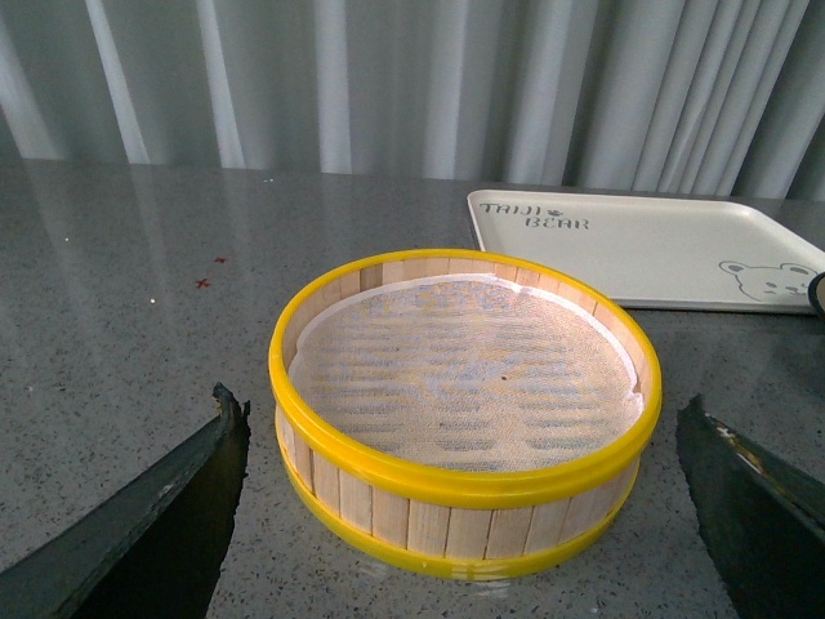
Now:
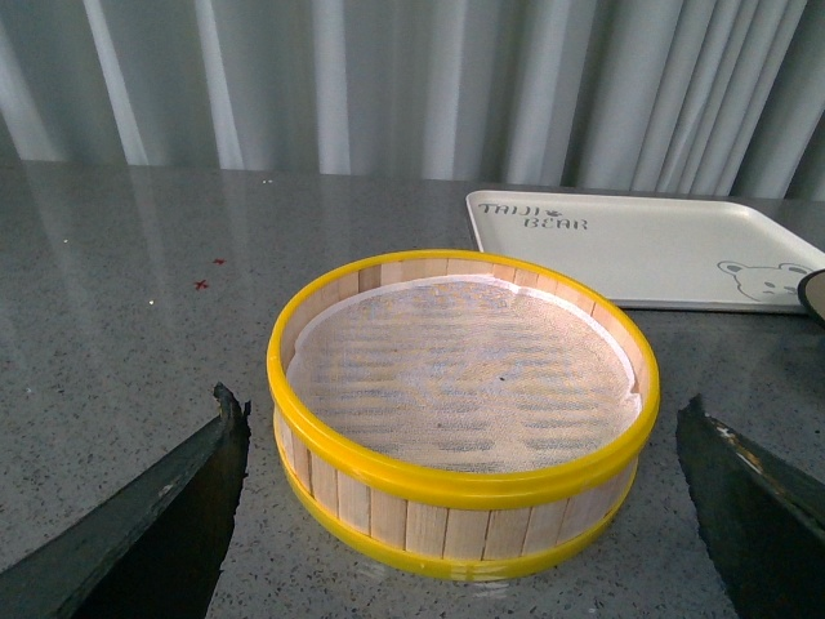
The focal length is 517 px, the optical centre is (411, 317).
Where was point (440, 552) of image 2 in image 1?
[442, 551]
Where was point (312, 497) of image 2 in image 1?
[314, 495]
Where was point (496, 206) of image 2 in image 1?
[498, 206]
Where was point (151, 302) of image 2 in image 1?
[152, 300]
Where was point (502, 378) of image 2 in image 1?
[504, 377]
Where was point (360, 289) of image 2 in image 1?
[362, 288]
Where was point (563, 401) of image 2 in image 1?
[565, 401]
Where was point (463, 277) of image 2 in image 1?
[465, 277]
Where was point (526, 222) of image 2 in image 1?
[527, 221]
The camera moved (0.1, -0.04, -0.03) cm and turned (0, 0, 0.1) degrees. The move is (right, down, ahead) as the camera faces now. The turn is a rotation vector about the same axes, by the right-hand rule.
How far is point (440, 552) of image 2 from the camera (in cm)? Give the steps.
Same point in image 1: (442, 551)
Lens distortion: small
Corrected for the turn = (442, 551) rotated by (0, 0, -0.1) degrees = (442, 551)
Disparity in x = 442 - 440 = 2 px, too small to triangulate
Depth ≈ 22.8 cm
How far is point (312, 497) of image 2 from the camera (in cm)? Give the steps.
Same point in image 1: (314, 495)
Lens distortion: small
Corrected for the turn = (314, 495) rotated by (0, 0, -0.1) degrees = (314, 495)
Disparity in x = 314 - 312 = 2 px, too small to triangulate
Depth ≈ 25.7 cm
